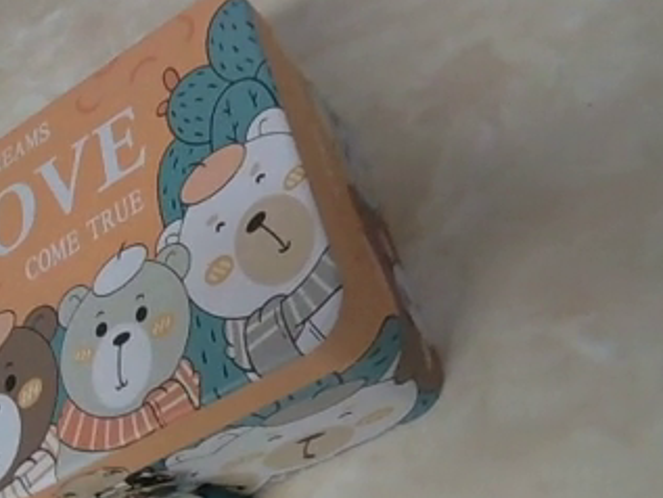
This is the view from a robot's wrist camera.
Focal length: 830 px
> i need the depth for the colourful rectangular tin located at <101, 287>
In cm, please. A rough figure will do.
~23 cm
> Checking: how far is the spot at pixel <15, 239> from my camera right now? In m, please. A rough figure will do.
~0.25 m
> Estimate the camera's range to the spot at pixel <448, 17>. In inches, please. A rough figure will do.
~12 in
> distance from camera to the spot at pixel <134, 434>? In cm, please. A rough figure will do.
~20 cm
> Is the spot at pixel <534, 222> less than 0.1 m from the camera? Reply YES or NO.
NO
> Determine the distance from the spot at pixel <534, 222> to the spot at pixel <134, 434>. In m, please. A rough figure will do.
~0.13 m
